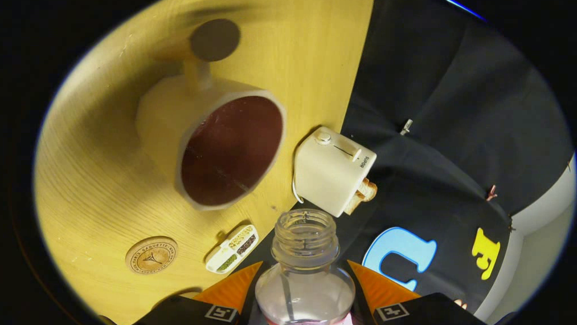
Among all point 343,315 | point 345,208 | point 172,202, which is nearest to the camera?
point 343,315

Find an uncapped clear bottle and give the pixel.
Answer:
(305,285)

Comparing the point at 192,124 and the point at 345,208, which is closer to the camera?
the point at 192,124

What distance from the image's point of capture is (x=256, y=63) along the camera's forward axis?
7.74 inches

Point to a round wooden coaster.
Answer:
(151, 255)

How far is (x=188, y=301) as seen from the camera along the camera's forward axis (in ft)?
0.188

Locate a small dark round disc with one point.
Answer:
[215,39]

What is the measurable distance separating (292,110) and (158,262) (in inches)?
14.62

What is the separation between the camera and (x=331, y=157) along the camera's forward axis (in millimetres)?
377

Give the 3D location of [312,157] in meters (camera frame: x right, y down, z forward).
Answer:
(0.050, -0.014, 0.391)

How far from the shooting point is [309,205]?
2.175 ft

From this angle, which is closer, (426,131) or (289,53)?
(289,53)

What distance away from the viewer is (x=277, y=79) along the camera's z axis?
0.805 ft

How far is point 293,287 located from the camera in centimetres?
7.9

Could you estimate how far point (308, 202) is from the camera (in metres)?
0.670

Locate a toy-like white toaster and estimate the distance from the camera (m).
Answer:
(333, 169), 0.372 m

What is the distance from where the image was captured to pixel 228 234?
35.6cm

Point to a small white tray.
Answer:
[232,249]

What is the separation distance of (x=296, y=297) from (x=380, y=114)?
1.087 m

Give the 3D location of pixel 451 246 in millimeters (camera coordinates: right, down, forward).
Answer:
(734, 404, 511)

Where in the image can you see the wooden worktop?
(110, 201)

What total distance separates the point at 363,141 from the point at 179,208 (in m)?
0.958

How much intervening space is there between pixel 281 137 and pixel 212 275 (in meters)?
0.461
